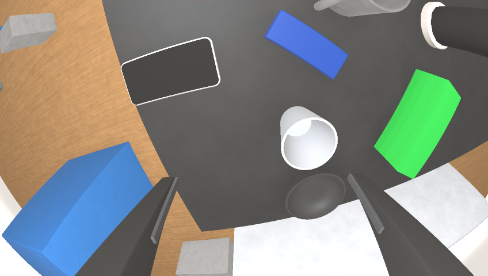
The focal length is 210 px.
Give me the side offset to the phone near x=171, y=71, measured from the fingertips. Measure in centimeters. Left by 11.5 centimeters
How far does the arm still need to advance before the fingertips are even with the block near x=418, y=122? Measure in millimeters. ~149 millimeters
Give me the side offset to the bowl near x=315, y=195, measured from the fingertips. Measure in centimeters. Right by 12.8 centimeters
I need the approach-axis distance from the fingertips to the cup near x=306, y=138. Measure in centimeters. ~19.5 centimeters
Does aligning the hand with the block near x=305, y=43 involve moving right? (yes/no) Yes
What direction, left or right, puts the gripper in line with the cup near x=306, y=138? Right
